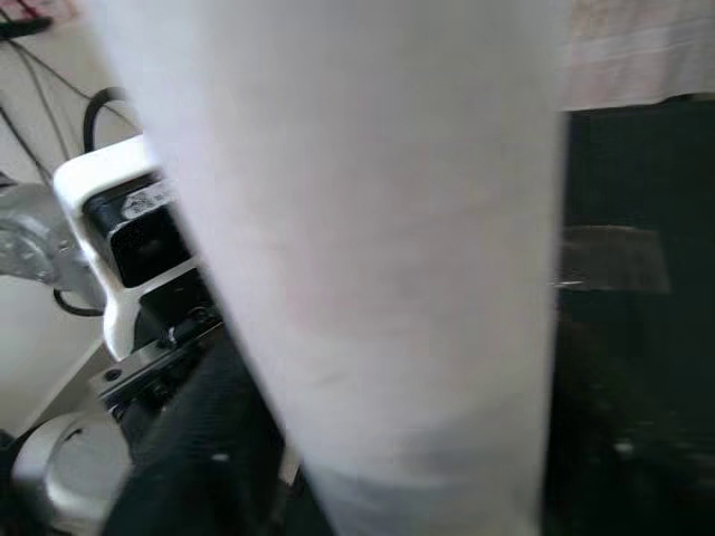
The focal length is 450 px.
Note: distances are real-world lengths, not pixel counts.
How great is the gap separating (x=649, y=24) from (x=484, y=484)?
0.746m

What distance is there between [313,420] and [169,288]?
10.8 centimetres

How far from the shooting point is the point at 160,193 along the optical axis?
132 mm

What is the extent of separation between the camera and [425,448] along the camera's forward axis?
0.057 meters

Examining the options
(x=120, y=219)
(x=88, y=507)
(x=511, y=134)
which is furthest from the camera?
(x=88, y=507)

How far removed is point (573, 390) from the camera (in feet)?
0.204

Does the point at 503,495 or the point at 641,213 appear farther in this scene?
the point at 641,213

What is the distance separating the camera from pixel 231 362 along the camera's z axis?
6.8cm

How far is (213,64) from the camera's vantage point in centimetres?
4.5

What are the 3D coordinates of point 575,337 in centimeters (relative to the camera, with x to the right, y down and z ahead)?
(3.4, 1.1, 7.1)

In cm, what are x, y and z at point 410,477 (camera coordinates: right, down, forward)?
(0.6, 2.7, 5.9)

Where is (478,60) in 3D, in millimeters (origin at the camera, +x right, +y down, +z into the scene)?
(12, -20, 44)

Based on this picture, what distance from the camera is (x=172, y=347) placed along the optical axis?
15.5 centimetres

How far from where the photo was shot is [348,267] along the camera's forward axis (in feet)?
0.172

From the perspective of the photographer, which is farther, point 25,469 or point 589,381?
point 25,469

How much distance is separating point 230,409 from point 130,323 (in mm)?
109

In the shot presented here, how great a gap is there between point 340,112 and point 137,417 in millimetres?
140

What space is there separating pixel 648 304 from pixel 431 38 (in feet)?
0.964

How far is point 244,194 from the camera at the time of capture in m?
0.052

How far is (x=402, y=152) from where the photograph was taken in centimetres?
4.6

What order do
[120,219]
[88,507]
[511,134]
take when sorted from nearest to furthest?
[511,134] < [120,219] < [88,507]

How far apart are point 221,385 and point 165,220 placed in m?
0.086

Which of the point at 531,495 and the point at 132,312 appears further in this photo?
the point at 132,312
